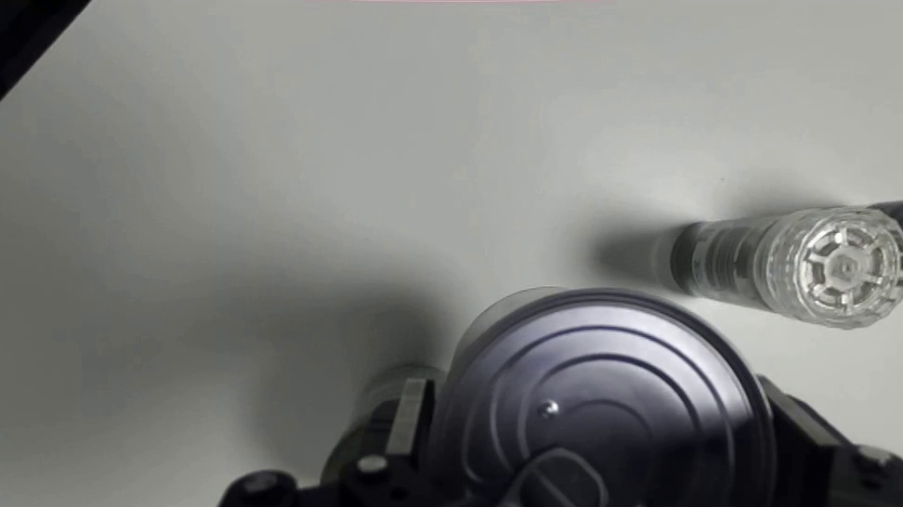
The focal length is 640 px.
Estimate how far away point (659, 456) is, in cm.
14.7
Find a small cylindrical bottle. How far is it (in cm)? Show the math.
Pixel: (813, 263)
Edge pixels: (783, 215), (783, 314)
Size in pixels = 314 - 215 = 99 px
True size ≈ 4.0 cm
Depth = focal length · true size / size in pixels = 640 · 4.0 / 99 = 25.9 cm
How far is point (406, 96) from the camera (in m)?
0.344
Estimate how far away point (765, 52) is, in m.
0.348
